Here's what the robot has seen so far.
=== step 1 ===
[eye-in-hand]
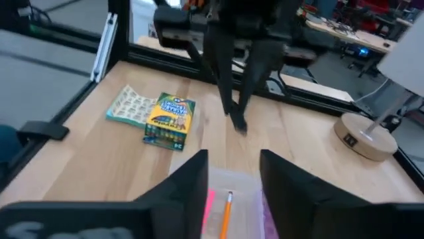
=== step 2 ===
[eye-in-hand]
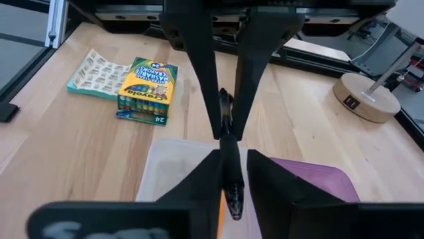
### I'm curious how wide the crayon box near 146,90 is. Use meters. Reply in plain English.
Close to 0.072 m.

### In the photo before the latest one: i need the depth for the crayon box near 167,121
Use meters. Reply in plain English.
I'd say 0.375 m.

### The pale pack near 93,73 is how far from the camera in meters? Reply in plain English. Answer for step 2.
0.328 m or so.

